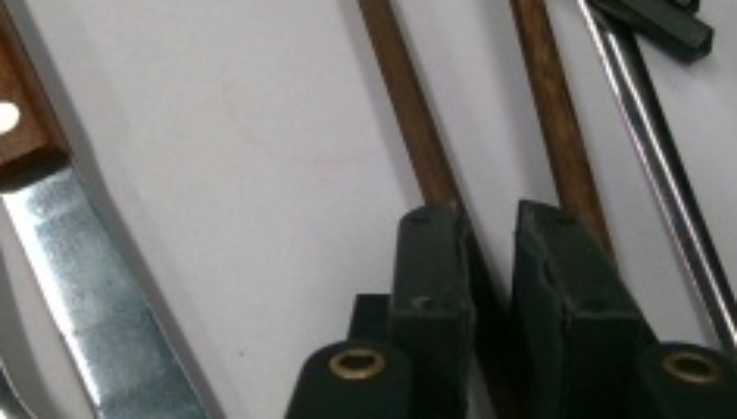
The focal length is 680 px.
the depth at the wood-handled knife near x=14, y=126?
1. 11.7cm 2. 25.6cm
1
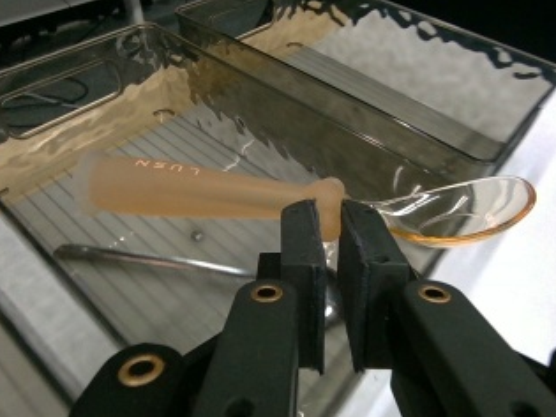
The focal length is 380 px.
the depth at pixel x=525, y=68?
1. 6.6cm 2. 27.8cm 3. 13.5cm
2
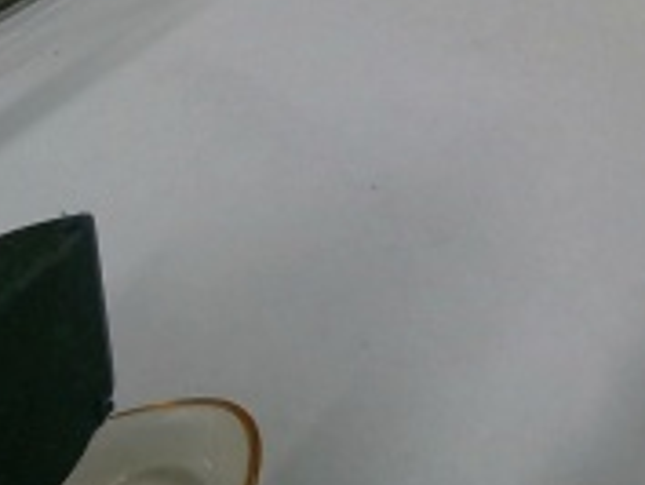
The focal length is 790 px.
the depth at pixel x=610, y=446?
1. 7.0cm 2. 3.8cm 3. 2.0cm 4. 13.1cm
4
